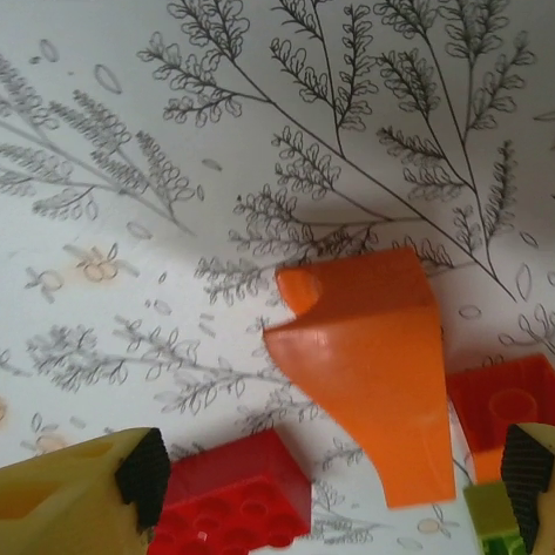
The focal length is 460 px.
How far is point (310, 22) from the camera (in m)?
0.100
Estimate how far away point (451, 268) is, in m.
0.127
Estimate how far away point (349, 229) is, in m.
0.121
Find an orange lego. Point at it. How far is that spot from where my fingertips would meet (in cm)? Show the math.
Where the fingertips would meet: at (336, 447), depth ≈ 9.3 cm
Orange lego: at (359, 349), depth ≈ 10.0 cm
Ahead = object depth - fingertip depth = 10.0 - 9.3 = 0.7 cm
Right of the fingertips ≈ 0.5 cm
Down from the fingertips ≈ -1.9 cm
Distance = √(ahead² + right² + down²) = √(0.7² + 0.5² + (-1.9)²) = 2.1 cm
